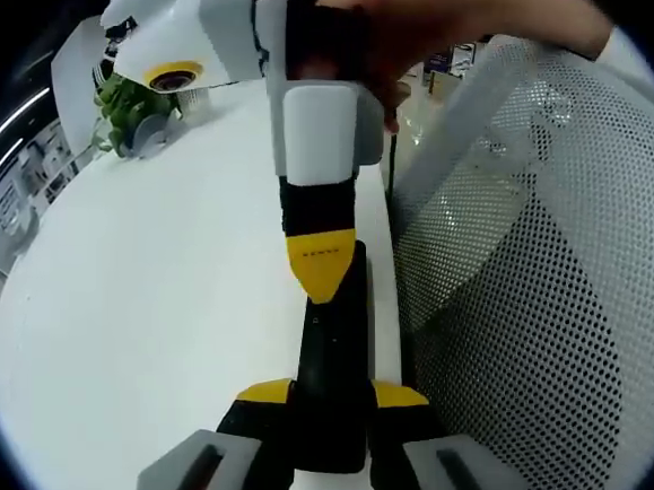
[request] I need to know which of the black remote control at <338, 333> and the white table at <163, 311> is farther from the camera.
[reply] The white table is further.
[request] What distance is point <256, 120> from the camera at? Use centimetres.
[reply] Maybe 42.0 cm.
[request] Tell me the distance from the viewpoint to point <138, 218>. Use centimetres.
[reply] Approximately 23.3 cm.
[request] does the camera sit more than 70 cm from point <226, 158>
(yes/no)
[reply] No
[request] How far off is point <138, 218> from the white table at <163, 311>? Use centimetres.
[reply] Somewhere around 16.3 cm.
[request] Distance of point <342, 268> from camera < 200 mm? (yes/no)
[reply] Yes
